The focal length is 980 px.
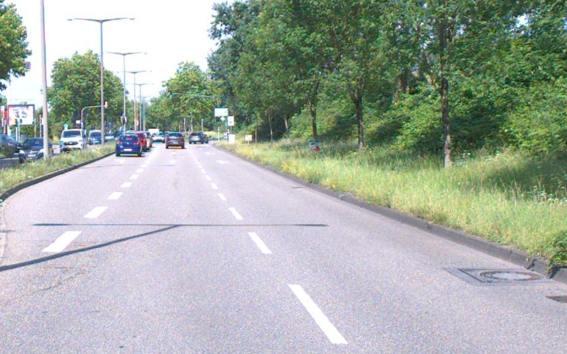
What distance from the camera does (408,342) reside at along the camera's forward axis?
7555 millimetres

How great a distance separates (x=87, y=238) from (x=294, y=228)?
13.3ft

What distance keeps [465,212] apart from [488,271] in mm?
4639

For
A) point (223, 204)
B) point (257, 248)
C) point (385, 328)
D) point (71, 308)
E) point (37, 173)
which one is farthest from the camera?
point (37, 173)

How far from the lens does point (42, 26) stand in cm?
4180

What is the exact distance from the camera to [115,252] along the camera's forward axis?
13.1m

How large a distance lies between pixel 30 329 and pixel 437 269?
568cm

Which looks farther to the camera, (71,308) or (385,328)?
(71,308)

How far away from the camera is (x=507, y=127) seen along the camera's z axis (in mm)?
29434

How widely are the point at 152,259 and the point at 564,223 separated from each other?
523 centimetres

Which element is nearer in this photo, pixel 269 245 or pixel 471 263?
pixel 471 263

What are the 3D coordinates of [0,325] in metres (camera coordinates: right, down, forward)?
(-2.31, 1.16, 7.89)

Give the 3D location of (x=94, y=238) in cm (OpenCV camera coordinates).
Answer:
(-287, 90, 1473)

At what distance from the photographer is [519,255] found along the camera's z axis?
42.0 feet

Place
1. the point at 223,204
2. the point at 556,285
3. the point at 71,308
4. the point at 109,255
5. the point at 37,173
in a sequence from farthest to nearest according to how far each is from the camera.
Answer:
the point at 37,173 → the point at 223,204 → the point at 109,255 → the point at 556,285 → the point at 71,308

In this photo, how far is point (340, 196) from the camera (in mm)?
26102

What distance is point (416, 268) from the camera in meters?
11.9

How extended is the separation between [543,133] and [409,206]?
406 inches

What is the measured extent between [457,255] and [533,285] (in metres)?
2.47

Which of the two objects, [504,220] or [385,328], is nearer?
[385,328]

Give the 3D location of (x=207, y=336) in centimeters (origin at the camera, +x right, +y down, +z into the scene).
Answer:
(-59, 118, 761)

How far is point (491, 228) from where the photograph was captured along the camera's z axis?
14545mm

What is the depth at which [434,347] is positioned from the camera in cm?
738
